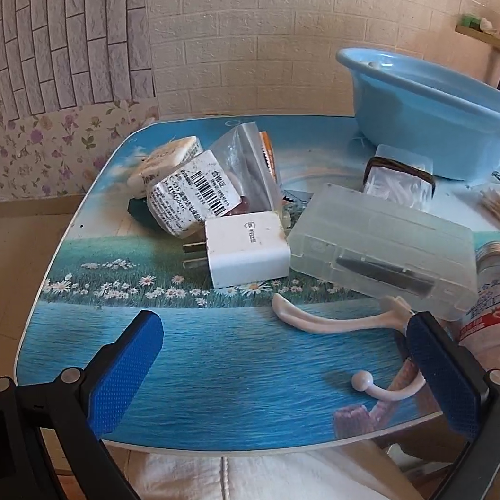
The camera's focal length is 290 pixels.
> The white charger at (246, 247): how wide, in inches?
That'd be about 1.7 inches.
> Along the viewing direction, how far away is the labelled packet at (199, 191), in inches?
Around 6.7 inches.
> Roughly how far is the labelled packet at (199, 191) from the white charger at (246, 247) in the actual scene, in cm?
About 4.9 centimetres.
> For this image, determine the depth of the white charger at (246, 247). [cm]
The camera is 15.2 centimetres from the white charger at (246, 247).
